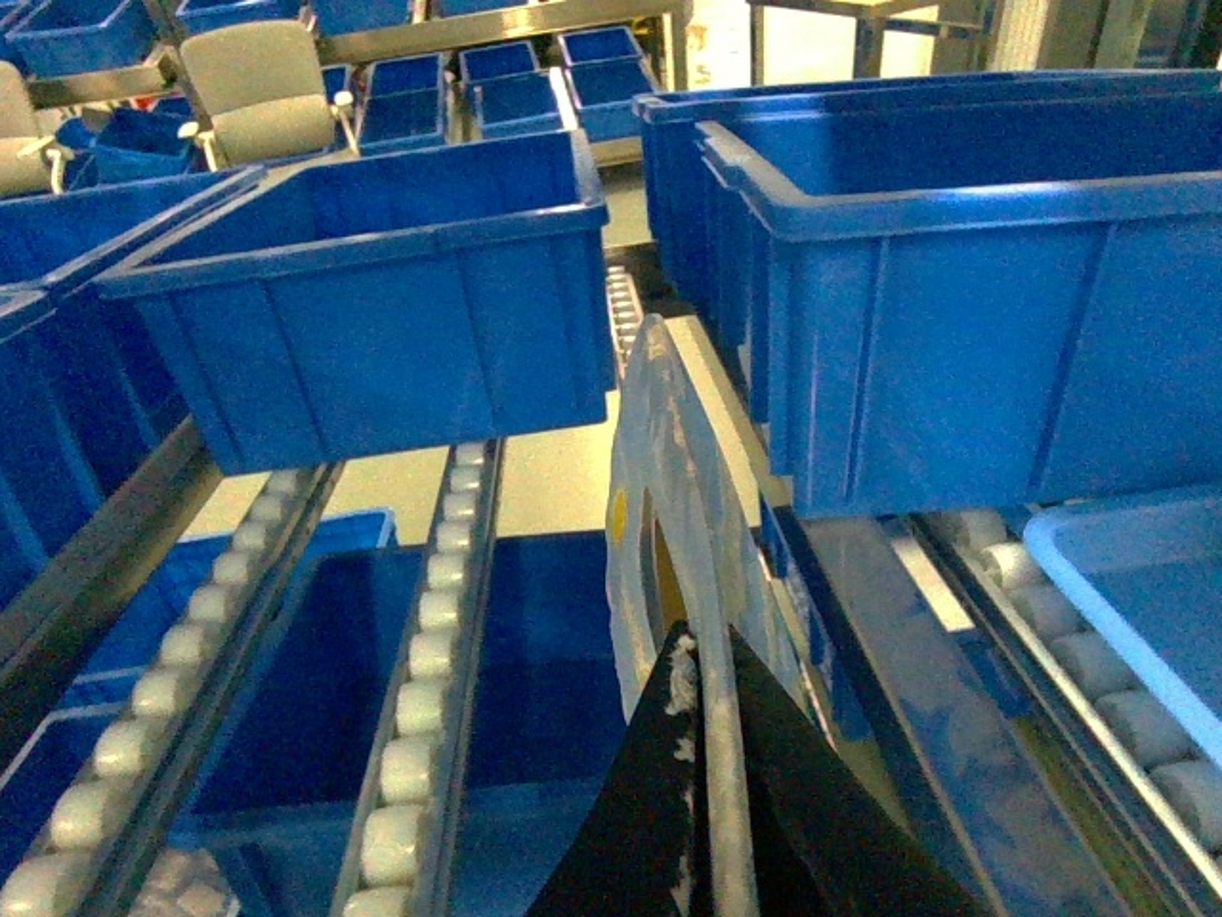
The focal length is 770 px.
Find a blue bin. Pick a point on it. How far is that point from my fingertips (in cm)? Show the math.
Where the fingertips would meet: at (695, 652), depth: about 10.0 cm
Blue bin: at (367, 306), depth: about 52.3 cm
Ahead = object depth - fingertip depth = 52.3 - 10.0 = 42.3 cm
Right of the fingertips: about -18.6 cm
Down from the fingertips: about -13.9 cm
Distance = sqrt(ahead^2 + right^2 + down^2) = sqrt(42.3^2 + (-18.6)^2 + (-13.9)^2) = 48.3 cm
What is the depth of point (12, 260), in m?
0.85
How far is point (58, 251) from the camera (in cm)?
88.4
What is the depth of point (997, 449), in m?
0.38
